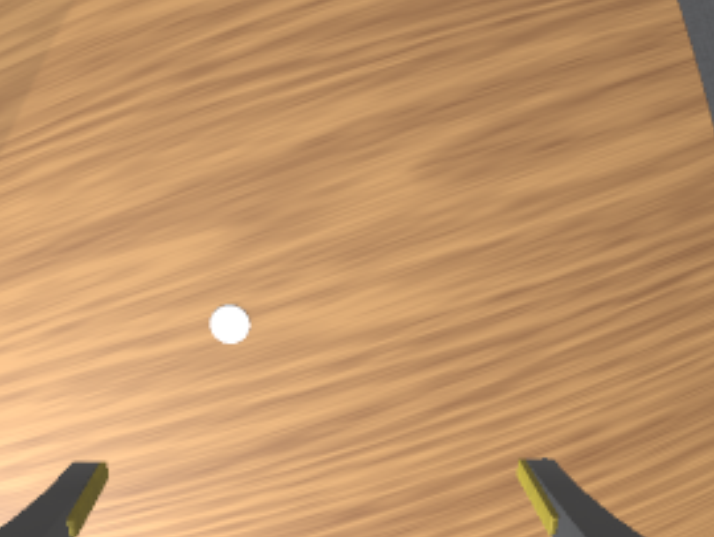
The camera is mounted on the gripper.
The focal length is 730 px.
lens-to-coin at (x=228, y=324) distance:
0.37 m
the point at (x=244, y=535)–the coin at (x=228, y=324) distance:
0.13 m
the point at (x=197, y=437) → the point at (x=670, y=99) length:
0.31 m
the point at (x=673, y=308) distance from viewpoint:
0.38 m
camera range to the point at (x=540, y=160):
0.36 m
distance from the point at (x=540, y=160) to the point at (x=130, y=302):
0.22 m
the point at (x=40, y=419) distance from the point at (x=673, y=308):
0.36 m
